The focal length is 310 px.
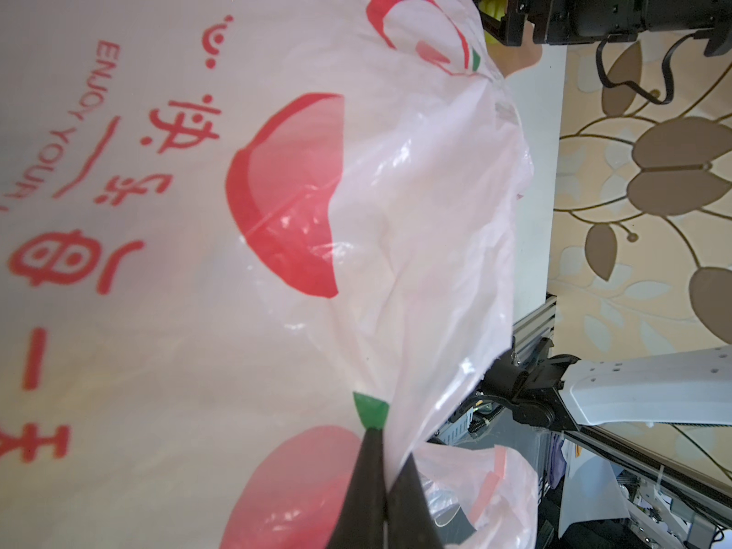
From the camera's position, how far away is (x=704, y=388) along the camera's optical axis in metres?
0.27

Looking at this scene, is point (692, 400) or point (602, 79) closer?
point (692, 400)

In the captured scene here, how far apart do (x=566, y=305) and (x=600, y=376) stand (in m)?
0.38

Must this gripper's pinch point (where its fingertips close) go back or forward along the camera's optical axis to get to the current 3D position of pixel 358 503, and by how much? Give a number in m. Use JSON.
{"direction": "back", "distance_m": 0.026}

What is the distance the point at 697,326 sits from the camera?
20.04 inches

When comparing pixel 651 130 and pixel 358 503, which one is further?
pixel 651 130

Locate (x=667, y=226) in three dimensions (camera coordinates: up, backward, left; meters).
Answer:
(0.082, -0.522, -0.545)

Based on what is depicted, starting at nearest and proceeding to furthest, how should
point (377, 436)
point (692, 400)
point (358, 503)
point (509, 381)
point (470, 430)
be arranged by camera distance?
point (358, 503) < point (377, 436) < point (692, 400) < point (509, 381) < point (470, 430)

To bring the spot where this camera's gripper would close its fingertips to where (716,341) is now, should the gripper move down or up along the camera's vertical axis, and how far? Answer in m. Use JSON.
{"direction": "down", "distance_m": 0.055}

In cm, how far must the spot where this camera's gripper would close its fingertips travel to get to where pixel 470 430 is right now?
49.9

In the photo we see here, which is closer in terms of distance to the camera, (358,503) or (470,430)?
(358,503)

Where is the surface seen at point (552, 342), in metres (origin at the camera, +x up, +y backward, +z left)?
(-0.153, -0.710, -0.449)

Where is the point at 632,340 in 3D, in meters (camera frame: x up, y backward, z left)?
(-0.124, -0.588, -0.542)

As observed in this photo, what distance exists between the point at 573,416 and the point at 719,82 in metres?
0.54

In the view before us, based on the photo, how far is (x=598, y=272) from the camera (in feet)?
2.03

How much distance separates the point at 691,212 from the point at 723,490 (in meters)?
0.47

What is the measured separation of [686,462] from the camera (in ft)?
1.78

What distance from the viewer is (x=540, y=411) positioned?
0.39 meters

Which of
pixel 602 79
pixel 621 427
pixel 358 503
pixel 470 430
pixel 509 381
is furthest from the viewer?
pixel 621 427

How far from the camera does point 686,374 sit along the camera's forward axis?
0.913 ft

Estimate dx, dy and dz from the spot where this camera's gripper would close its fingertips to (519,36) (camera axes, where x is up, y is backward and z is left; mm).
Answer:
(254, -182, -135)

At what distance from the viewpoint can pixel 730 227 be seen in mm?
461

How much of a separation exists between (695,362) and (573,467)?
0.80 metres

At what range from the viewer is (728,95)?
44.7 centimetres

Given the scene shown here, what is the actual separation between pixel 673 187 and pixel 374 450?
2.342 ft

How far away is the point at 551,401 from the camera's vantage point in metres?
0.39

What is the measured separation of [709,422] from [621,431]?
456 mm
